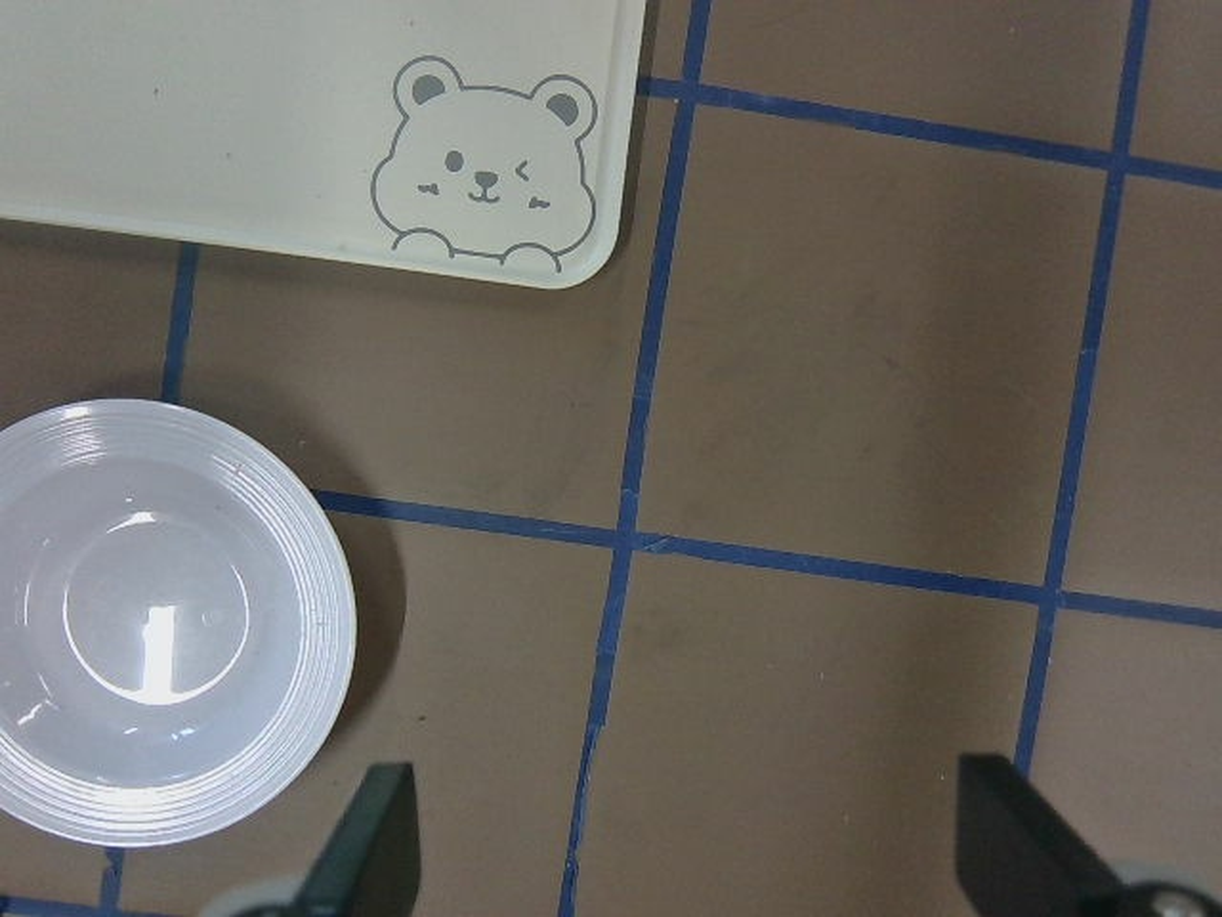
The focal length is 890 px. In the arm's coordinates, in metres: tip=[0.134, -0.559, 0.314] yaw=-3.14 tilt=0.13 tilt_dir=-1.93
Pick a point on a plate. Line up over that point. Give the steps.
Plate: at (180, 610)
Where the gripper would land: (612, 574)
Error right in the picture ≈ -0.227 m
Error up in the picture ≈ -0.013 m
Picture right, in the arm's axes = (cos(yaw), sin(yaw)) = (cos(-3.14), sin(-3.14)) = (-1.000, -0.002)
Picture up, in the arm's axes = (-sin(yaw), cos(yaw)) = (0.002, -1.000)
Move = error right * picture right + error up * picture up = -0.227 * (-1.000, -0.002) + (-0.013) * (0.002, -1.000) = (0.227, 0.013) m
Goal = tip + move = (0.134, -0.559) + (0.227, 0.013) = (0.361, -0.546) m
Distance to move = sqrt(0.227^2 + 0.013^2) = 0.227 m
Already lined up (within 0.02 m)? 0.227 >= 0.02, so no
